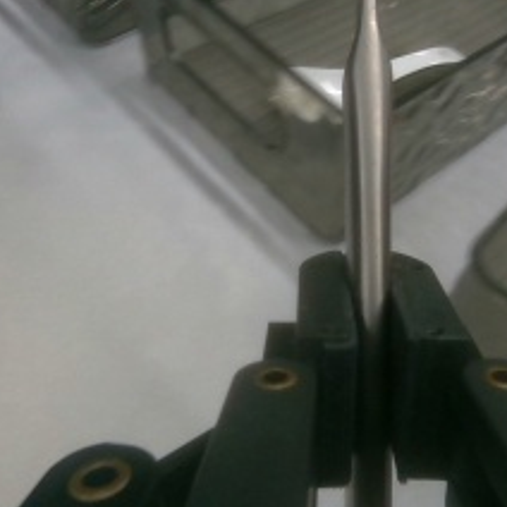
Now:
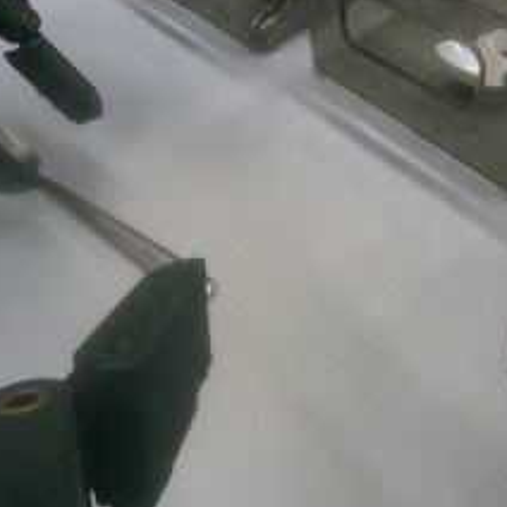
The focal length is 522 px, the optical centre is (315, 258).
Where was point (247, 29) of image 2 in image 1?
[76, 18]
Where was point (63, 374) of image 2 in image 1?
out of view
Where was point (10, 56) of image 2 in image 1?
out of view
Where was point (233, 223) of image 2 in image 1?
[21, 244]
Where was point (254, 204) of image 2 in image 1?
[50, 224]
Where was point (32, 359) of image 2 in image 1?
out of view
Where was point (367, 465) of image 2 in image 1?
out of view
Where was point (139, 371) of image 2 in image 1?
on the gripper
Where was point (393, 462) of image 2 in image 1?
out of view
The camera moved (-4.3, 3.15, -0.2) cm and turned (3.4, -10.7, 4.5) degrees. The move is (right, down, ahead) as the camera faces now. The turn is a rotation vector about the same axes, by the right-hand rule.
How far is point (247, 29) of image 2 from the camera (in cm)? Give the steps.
In image 1: (76, 18)
Lens distortion: small
Corrected for the turn = (76, 18) rotated by (-3.4, 10.7, -4.5) degrees = (175, 83)
Parallax in x = 175 − 247 = -72 px
Pixels from centre = 175 − 315 = -140 px
Depth = (focal length × move right − pixels from centre × move ahead) / parallax = (522 × (-4.3) − (-140) × (-0.2)) / (-72) = (-2244.6 − 28) / (-72) = -2272.6 / (-72) = 31.6 cm
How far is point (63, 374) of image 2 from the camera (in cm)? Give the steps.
In image 1: out of view, so can't triangulate
Estimated depth ≈ 20.0 cm
